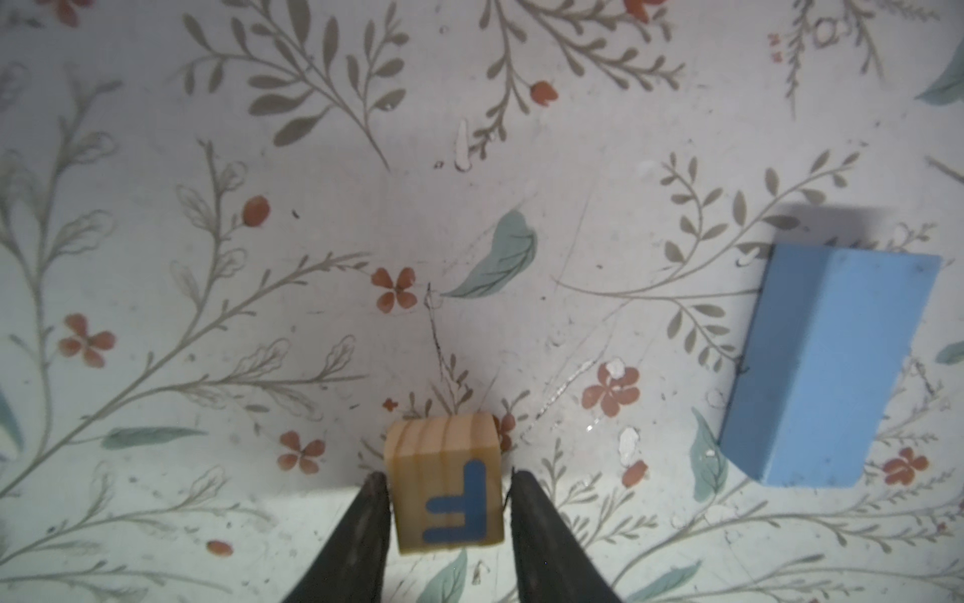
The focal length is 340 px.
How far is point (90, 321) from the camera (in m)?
0.09
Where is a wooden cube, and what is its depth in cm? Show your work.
Pixel: (443, 455)
Endpoints: (390, 488), (501, 477)
Apparent size = sqrt((501 - 390)**2 + (488 - 477)**2) = 112 px
Physical size ~ 2.9 cm
Distance from the camera = focal length * physical size / apparent size = 340 * 2.9 / 112 = 8.8 cm
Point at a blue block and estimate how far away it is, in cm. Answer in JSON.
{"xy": [841, 302], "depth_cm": 8.0}
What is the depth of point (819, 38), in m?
0.08
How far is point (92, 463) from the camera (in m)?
0.10
